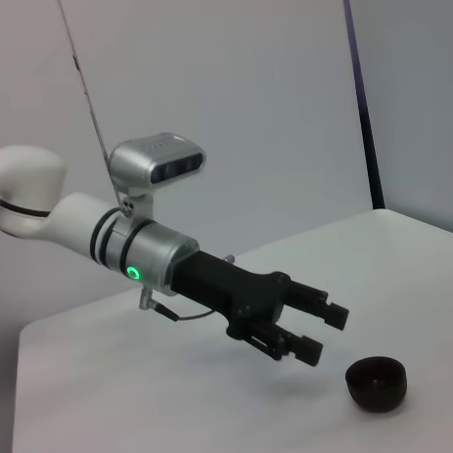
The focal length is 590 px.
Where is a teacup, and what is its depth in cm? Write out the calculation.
Pixel: (377, 383)
Endpoints: (347, 384), (406, 384)
Size in pixels = 406 - 347 = 59 px
Actual size ≈ 4.8 cm
Distance = focal length × actual size / size in pixels = 590 × 4.8 / 59 = 48.0 cm
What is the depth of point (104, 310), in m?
0.826
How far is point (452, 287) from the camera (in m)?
0.687
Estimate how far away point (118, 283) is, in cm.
87.1
